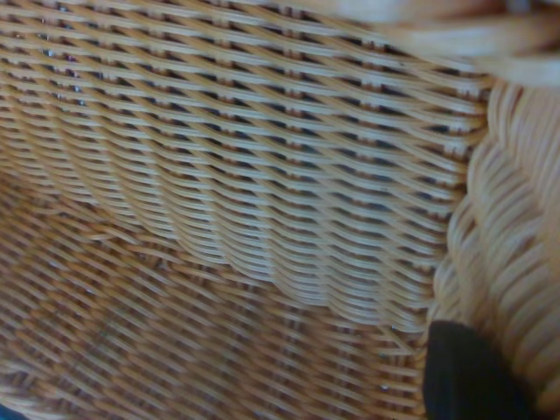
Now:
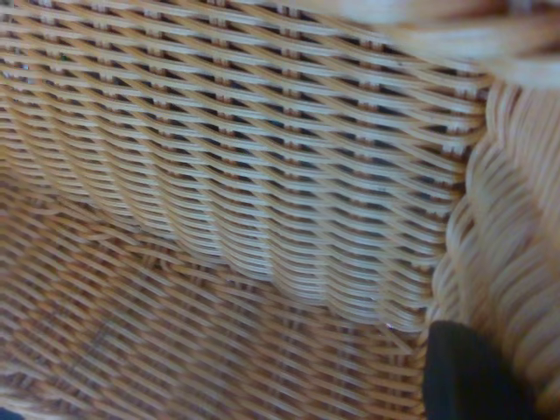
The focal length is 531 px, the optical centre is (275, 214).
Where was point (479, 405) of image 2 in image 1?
on the gripper
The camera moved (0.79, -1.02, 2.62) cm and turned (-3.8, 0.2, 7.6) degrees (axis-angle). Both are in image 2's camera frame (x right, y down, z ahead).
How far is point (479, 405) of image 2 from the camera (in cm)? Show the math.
Match in image 1: it moves with the camera, so can't triangulate
Depth ≈ 8.8 cm
